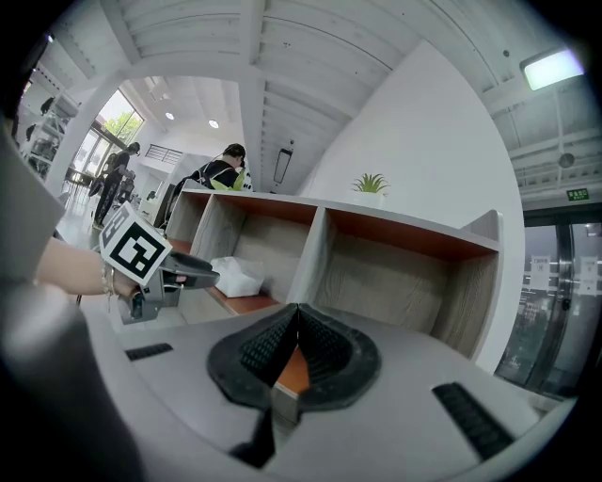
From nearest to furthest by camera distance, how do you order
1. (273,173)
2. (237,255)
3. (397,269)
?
(397,269), (237,255), (273,173)

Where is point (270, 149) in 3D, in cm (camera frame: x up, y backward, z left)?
(175.3, -251.9, 61.8)

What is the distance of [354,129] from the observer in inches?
45.29

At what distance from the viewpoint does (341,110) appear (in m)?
1.151

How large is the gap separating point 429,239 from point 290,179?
3.625 m

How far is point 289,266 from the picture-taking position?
0.341 meters

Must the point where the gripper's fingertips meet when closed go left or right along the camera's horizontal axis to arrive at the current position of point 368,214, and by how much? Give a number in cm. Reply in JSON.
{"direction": "right", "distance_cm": 9.1}

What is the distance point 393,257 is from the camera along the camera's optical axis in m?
0.255

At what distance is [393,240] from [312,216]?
15.3cm

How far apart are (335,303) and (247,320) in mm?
243

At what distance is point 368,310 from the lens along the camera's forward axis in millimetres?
250

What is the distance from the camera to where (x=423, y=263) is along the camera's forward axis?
0.226 m

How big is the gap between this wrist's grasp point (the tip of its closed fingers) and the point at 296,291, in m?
0.079

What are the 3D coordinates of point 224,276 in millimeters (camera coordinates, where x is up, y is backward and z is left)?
(-81, -269, 161)

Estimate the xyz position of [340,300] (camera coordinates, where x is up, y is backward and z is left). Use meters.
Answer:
(-0.132, -0.276, -0.082)

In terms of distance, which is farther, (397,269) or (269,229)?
(269,229)

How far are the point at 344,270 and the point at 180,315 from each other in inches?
29.09

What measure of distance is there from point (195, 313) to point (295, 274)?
559mm

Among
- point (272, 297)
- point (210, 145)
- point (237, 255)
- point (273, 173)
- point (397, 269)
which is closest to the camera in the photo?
point (397, 269)

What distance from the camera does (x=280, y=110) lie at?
5.165 feet

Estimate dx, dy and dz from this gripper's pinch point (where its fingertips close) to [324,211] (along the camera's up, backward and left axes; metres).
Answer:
(0.090, -0.088, -0.038)

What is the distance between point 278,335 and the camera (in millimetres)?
82

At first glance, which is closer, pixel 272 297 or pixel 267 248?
pixel 272 297

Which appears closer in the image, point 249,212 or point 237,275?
point 237,275

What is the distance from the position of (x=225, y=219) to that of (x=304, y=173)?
116.63 inches

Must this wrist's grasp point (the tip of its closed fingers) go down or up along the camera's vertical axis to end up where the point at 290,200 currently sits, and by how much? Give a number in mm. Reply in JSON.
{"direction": "up", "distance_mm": 112}

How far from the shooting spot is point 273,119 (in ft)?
5.763
